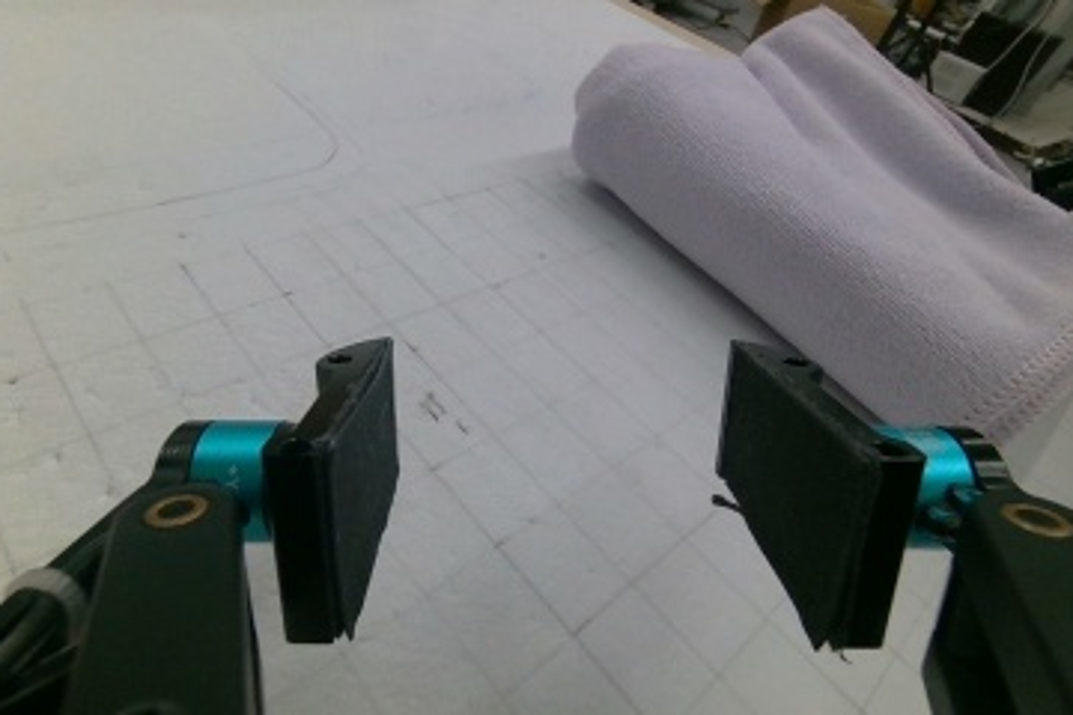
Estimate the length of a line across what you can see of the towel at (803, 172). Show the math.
Real size ≈ 17.3 cm
Opposite edges: (650, 47), (1068, 388)
Size in pixels = √((1068 − 650)² + (388 − 47)²) = 539 px
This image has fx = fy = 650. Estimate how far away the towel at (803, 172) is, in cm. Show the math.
Distance from the camera = focal length × real size / size in pixels = 650 × 17.3 / 539 = 20.9 cm
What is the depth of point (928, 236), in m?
0.212
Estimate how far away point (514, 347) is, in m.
0.189
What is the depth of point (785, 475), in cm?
8.5
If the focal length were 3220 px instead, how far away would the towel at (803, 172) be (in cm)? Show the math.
Distance from the camera = focal length × real size / size in pixels = 3220 × 17.3 / 539 = 103.4 cm
